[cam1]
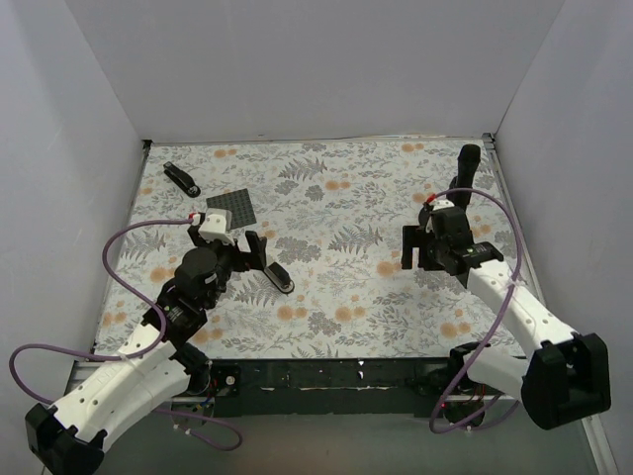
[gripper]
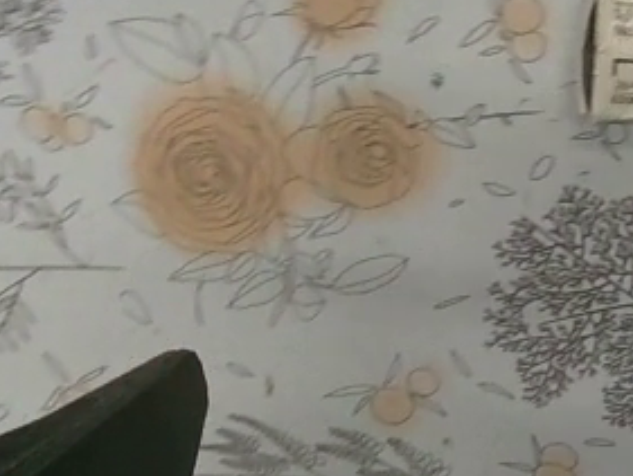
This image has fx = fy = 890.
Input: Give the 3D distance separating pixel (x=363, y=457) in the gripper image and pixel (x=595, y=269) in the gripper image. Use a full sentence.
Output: The Euclidean distance from pixel (x=363, y=457) in the gripper image to pixel (x=595, y=269) in the gripper image measures 8.1 centimeters.
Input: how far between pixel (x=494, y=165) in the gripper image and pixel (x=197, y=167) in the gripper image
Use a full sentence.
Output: As the crow flies, pixel (x=494, y=165) in the gripper image to pixel (x=197, y=167) in the gripper image is 7.7 centimeters.
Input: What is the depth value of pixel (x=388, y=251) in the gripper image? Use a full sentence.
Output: From the lens, pixel (x=388, y=251) in the gripper image is about 22.9 centimeters away.
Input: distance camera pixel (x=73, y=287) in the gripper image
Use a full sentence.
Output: Relative to the camera, pixel (x=73, y=287) in the gripper image sits at a depth of 25.3 centimeters.
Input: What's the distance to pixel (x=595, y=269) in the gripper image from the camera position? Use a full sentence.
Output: The camera is separated from pixel (x=595, y=269) in the gripper image by 21.7 centimeters.
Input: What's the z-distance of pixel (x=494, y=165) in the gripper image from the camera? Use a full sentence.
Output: In camera coordinates, pixel (x=494, y=165) in the gripper image has a depth of 21.8 centimeters.
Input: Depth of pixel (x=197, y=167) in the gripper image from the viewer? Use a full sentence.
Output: Looking through the camera, pixel (x=197, y=167) in the gripper image is about 23.8 centimeters away.
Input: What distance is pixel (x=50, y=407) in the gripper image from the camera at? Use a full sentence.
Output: The z-distance from the camera to pixel (x=50, y=407) in the gripper image is 26.2 centimeters.
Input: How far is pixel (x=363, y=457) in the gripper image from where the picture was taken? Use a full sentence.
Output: From where the picture was taken, pixel (x=363, y=457) in the gripper image is about 24.2 centimeters away.
